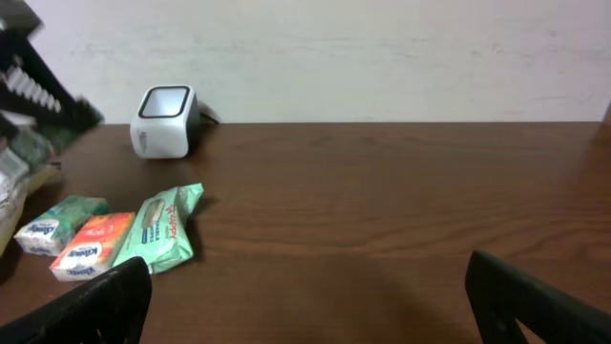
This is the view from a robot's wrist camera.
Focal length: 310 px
> how much left or right till im lined up with the mint packet at <156, 240>
Use centimeters.
Left 14.0 centimetres
> What's the remaining forward stroke to the mint packet at <156, 240>? Use centimeters.
16.6 centimetres
